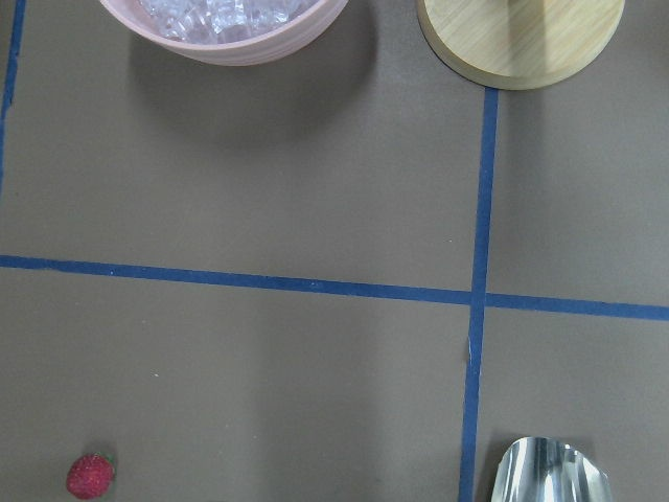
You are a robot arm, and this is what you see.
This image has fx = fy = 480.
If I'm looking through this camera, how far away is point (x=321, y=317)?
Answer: 36.7 centimeters
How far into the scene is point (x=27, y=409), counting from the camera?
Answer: 39.2 centimeters
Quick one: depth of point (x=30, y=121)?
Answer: 40.7 centimeters
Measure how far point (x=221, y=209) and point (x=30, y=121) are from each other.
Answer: 18.5 centimeters
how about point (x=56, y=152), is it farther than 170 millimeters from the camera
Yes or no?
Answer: yes
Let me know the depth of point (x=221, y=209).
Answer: 38.2 centimeters
